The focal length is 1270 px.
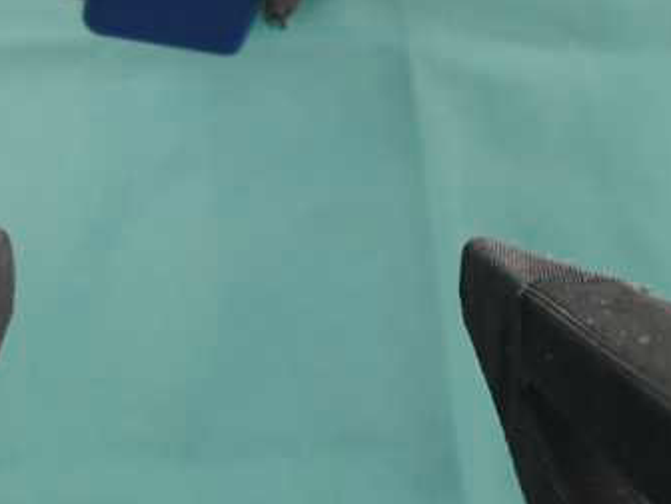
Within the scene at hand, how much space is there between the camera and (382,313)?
1.754 feet

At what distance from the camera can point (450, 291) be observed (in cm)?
54.4

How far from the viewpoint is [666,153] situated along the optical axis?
0.606 meters

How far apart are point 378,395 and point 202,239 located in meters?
0.106

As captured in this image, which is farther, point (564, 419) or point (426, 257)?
point (426, 257)

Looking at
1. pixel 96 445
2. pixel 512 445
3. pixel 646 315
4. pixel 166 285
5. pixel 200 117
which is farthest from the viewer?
pixel 200 117

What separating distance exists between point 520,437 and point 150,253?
41.0cm

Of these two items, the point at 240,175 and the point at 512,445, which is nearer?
the point at 512,445

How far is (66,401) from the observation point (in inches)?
19.52

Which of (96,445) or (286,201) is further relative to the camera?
(286,201)

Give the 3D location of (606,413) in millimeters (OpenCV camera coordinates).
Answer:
(25, 15, 123)

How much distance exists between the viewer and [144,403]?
498mm

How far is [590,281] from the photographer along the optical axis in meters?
0.142

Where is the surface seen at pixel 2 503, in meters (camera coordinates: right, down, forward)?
(-0.123, 0.093, 0.466)

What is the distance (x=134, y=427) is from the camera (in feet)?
1.611

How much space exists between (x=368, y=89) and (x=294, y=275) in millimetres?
120

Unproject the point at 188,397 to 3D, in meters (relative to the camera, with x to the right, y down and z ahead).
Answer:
(-0.058, 0.057, 0.502)

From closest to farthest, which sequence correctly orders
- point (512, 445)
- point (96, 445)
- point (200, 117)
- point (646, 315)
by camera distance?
point (646, 315) → point (512, 445) → point (96, 445) → point (200, 117)

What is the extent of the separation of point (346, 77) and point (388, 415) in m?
0.191

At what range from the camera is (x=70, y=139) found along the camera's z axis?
1.915 feet

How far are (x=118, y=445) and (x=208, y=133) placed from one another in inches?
6.70

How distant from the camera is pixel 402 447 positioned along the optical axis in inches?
19.47
